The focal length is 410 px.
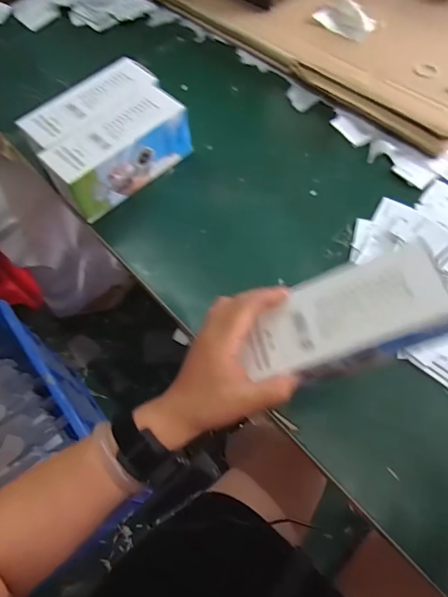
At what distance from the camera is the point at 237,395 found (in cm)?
33.2

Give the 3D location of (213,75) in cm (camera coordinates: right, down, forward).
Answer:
(-1.8, -35.8, 67.4)

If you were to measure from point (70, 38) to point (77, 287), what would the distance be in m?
0.598

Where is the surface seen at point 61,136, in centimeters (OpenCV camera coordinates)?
(-20.0, -19.9, 51.0)

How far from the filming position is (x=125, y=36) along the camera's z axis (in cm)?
73.4

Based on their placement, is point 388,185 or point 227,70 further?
point 227,70

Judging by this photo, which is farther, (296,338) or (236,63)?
(236,63)

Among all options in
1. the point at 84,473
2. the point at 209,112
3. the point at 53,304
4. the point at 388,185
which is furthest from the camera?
the point at 53,304

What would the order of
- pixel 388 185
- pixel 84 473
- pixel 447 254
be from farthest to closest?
1. pixel 388 185
2. pixel 447 254
3. pixel 84 473

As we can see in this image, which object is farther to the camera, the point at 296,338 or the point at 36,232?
the point at 36,232

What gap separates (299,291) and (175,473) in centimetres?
19.2

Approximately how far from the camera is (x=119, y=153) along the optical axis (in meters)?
0.502

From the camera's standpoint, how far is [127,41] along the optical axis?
73.0 centimetres

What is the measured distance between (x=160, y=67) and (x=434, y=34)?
1.425ft

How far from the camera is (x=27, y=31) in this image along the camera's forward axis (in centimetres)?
75.0

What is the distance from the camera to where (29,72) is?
0.724 meters

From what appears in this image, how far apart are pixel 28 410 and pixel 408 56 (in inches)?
40.30

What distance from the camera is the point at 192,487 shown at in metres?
0.351

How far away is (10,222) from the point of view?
0.864 m

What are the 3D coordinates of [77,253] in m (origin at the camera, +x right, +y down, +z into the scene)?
(-0.376, -0.114, 1.045)

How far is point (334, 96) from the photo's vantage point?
2.009 ft

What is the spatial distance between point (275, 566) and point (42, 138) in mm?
578

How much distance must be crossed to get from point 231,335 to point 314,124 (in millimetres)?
392
